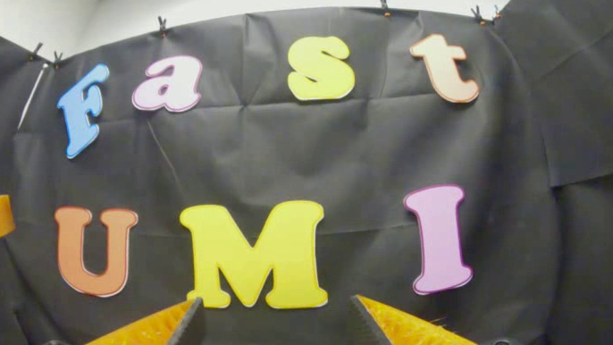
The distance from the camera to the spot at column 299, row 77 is 30.2 inches.
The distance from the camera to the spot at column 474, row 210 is 25.9 inches.
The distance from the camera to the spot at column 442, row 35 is 31.5 inches.
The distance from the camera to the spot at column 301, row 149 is 28.2 inches.
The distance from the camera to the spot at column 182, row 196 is 26.9 inches.
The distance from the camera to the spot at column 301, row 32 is 32.4 inches.
